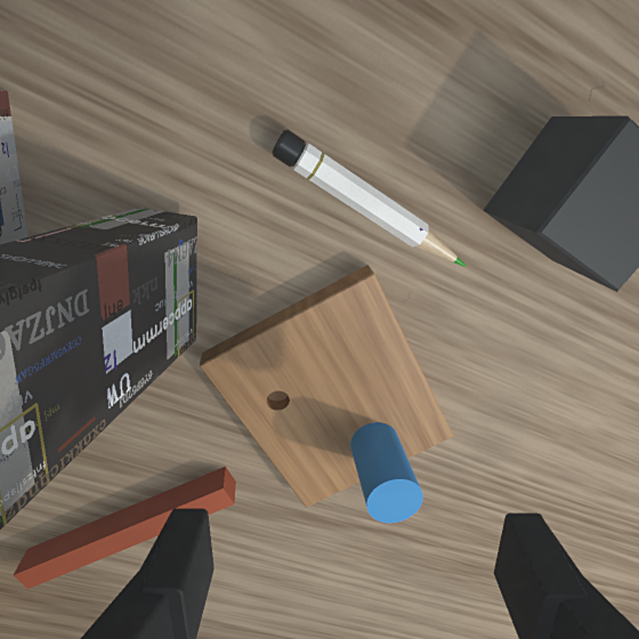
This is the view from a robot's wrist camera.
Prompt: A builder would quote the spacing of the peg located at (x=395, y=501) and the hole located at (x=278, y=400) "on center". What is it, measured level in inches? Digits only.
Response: 2

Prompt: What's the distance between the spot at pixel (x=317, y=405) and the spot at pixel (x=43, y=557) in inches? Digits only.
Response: 6

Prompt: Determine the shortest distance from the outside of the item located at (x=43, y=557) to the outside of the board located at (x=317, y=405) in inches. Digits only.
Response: 1

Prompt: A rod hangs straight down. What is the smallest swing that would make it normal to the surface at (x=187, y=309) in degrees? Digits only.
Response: 73

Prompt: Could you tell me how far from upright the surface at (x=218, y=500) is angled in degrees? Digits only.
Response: 90

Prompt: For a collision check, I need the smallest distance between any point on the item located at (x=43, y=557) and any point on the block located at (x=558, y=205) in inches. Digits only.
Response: 6

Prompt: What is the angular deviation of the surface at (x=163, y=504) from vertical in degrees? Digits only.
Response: 0

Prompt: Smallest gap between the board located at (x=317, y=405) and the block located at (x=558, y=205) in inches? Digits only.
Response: 2

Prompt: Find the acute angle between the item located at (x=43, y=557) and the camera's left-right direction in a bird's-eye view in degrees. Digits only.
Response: 23

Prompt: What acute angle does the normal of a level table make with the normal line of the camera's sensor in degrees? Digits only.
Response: 25

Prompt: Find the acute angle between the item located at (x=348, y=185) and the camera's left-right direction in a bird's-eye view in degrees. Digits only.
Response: 33

